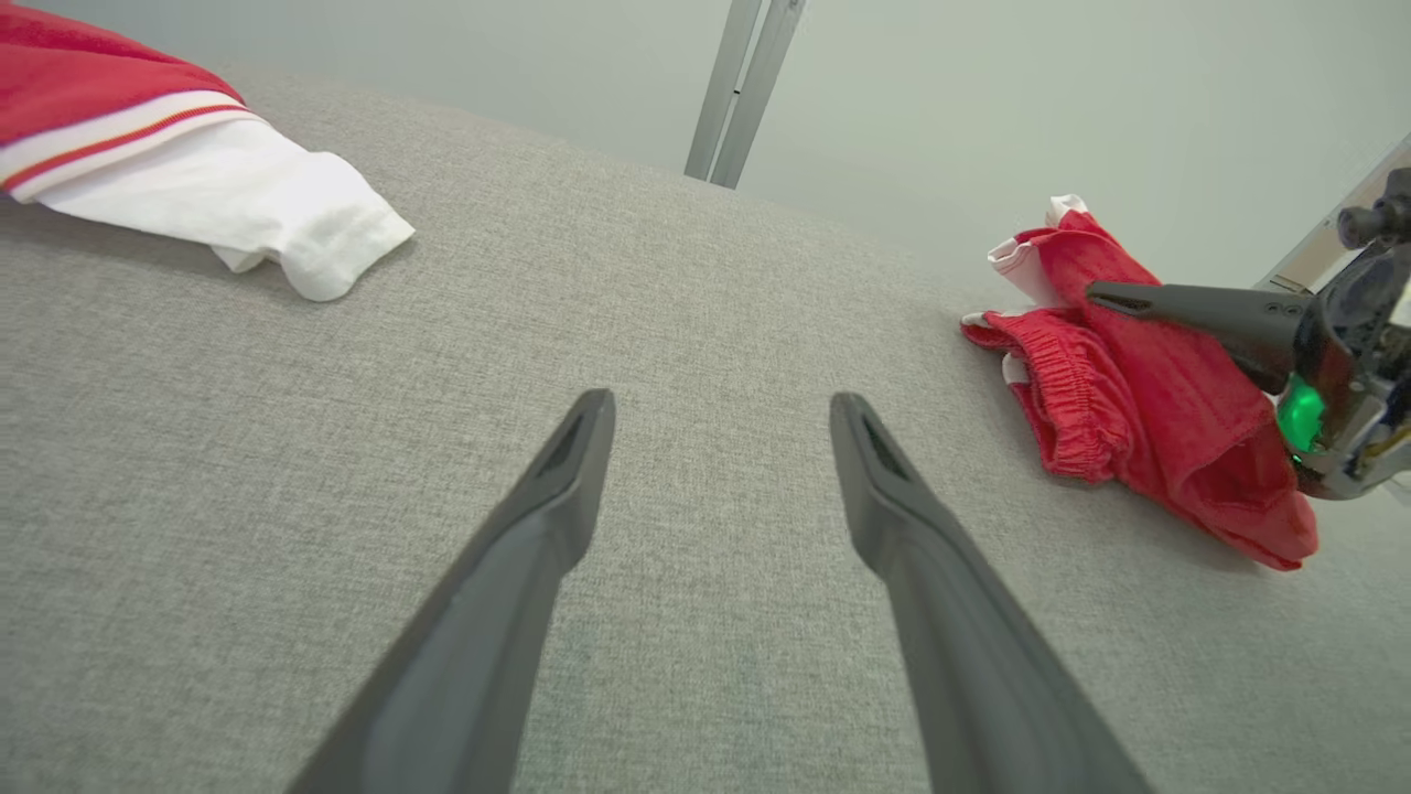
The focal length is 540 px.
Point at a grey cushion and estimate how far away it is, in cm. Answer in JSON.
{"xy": [271, 442], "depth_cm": 15.4}
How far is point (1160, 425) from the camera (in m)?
0.23
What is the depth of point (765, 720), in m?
0.15
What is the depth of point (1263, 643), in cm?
22.3
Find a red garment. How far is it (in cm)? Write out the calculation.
Pixel: (1149, 415)
Endpoints: (1038, 310), (1292, 569)
Size in the image = √((1292 − 1038)² + (569 − 310)²) = 363 px
Real size ≈ 16.7 cm
Distance = focal length × real size ÷ size in the image = 540 × 16.7 ÷ 363 = 24.8 cm
